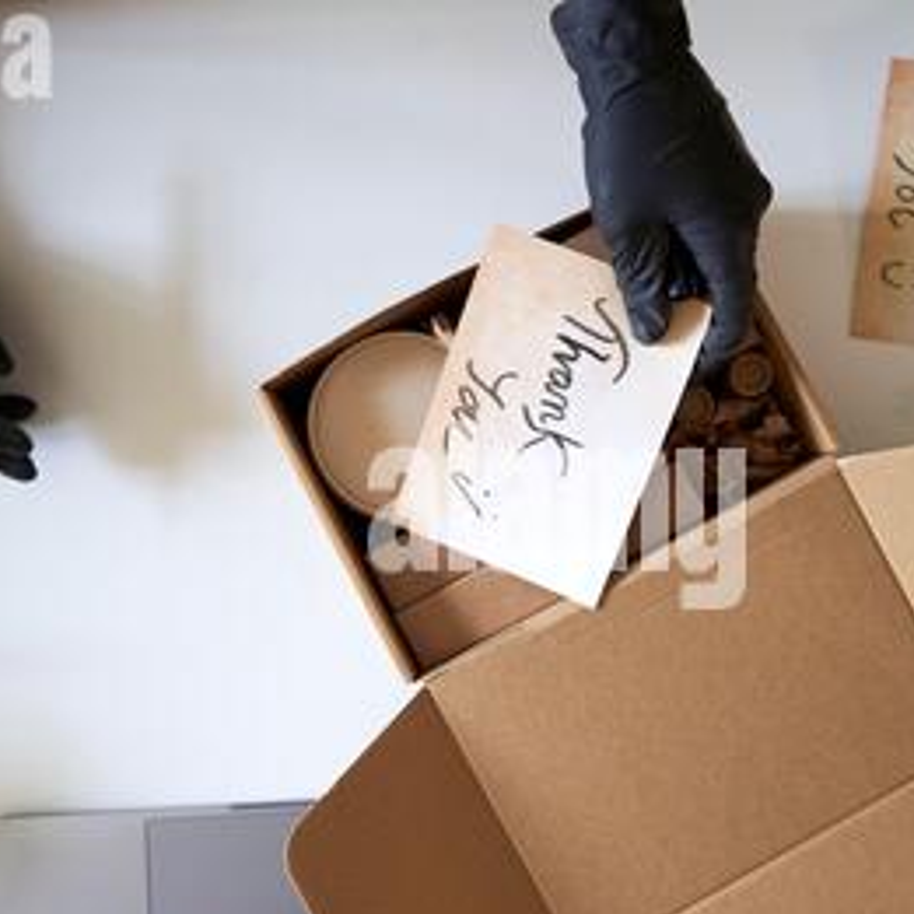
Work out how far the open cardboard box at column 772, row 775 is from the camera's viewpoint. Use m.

It's about 1.006 m away.

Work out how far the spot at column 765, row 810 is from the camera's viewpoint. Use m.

It's about 1.008 m away.

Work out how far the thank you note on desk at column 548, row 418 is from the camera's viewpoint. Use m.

It's about 0.984 m away.

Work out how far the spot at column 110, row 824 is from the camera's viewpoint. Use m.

It's about 1.084 m away.

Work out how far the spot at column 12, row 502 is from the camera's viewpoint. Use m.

It's about 1.040 m away.

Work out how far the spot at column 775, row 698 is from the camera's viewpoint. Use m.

It's about 1.002 m away.

